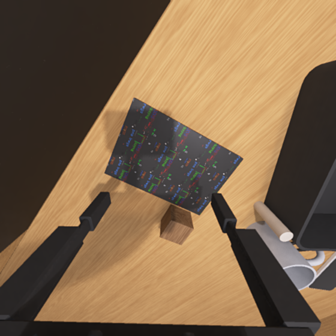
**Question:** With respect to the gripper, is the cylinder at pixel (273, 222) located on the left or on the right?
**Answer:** right

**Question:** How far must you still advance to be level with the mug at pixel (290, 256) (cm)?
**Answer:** about 3.4 centimetres

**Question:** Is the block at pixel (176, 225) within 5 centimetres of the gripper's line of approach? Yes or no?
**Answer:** no

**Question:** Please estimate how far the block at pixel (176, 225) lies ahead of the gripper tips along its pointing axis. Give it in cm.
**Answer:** about 6.7 centimetres

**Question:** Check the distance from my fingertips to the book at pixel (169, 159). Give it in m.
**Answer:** about 0.095 metres

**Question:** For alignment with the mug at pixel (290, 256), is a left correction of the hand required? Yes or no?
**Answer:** no

